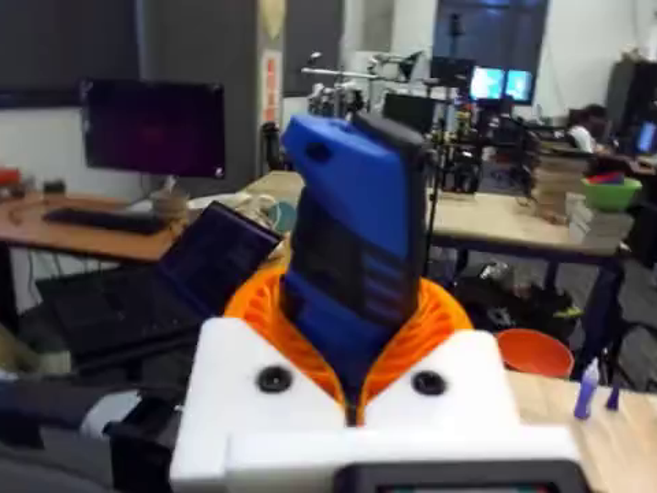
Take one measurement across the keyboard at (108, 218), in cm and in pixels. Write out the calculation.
Real size ≈ 44.1 cm
Opposite edges: (50, 211), (166, 226)
Size in the image = √((166 − 50)² + (226 − 211)²) = 117 px
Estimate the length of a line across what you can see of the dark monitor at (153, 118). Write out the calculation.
Real size ≈ 34.0 cm
Opposite edges: (151, 172), (155, 82)
Size in the image = √((155 − 151)² + (172 − 82)²) = 90 px
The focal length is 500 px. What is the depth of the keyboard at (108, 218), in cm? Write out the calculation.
Depth = focal length × real size / size in the image = 500 × 44.1 / 117 = 188.5 cm
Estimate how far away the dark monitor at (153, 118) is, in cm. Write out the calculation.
Depth = focal length × real size / size in the image = 500 × 34.0 / 90 = 188.9 cm
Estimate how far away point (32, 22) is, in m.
2.179
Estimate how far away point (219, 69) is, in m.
2.990
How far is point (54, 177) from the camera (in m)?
2.323
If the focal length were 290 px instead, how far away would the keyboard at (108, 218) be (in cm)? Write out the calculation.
Depth = focal length × real size / size in the image = 290 × 44.1 / 117 = 109.3 cm
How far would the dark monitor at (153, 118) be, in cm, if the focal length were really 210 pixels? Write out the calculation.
Depth = focal length × real size / size in the image = 210 × 34.0 / 90 = 79.3 cm
